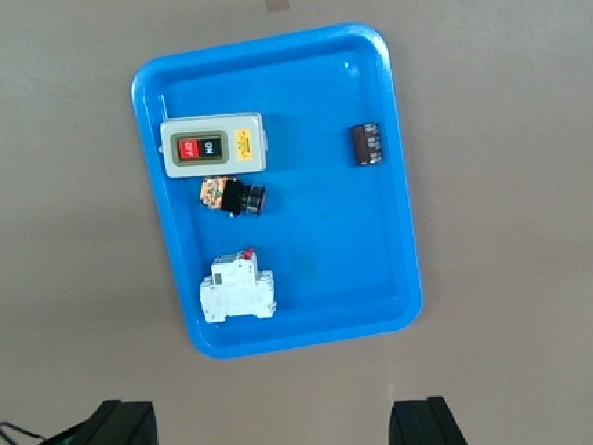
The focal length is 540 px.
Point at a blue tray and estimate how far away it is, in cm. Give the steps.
Position in the image: (333, 234)
Opposite edges: (253, 42), (309, 345)
Apparent span = sqrt((309 - 253)**2 + (345 - 42)**2) = 308 px
Real span ~ 33.0 cm
Depth = focal length * real span / apparent span = 540 * 33.0 / 308 = 57.9 cm
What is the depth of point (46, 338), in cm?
62.6
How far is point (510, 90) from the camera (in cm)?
56.6
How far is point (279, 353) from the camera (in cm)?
63.3
